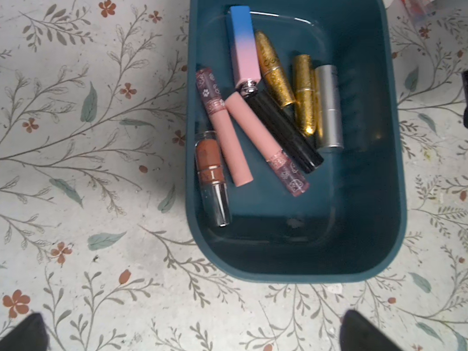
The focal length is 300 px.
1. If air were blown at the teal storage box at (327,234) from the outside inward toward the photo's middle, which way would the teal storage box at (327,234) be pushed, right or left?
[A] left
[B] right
[A]
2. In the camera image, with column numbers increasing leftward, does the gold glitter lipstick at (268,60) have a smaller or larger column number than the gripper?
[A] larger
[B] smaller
[B]
